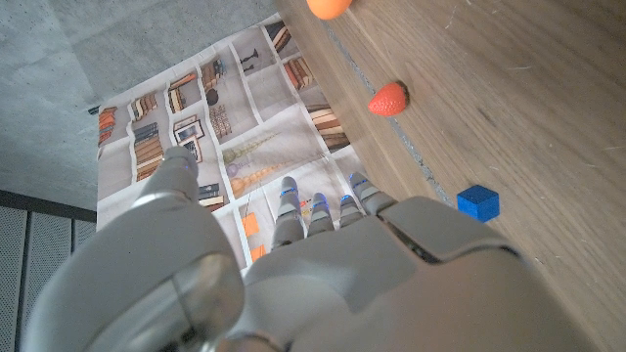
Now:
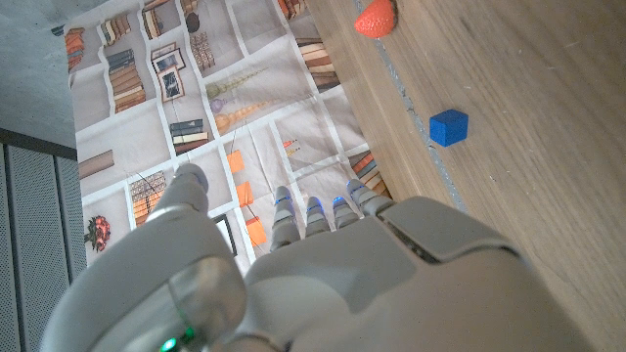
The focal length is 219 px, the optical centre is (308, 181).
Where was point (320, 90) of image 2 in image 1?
[331, 150]
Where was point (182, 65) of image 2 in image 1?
[201, 134]
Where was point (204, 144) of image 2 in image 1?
[220, 207]
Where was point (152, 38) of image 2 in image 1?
[175, 112]
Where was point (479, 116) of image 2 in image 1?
[512, 196]
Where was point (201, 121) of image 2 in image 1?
[217, 186]
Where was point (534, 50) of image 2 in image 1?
[567, 146]
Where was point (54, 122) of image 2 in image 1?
[78, 188]
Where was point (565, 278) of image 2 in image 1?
out of view
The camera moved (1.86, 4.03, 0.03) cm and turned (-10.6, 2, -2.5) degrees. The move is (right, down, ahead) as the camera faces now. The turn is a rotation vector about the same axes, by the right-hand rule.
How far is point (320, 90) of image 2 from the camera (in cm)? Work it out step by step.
Same point in image 1: (331, 150)
Lens distortion: small, but non-square pixels can throw off triangulation
Depth: about 62.7 cm
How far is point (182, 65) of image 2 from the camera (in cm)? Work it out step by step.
Same point in image 1: (201, 134)
Lens distortion: small, but non-square pixels can throw off triangulation
Depth: about 69.9 cm
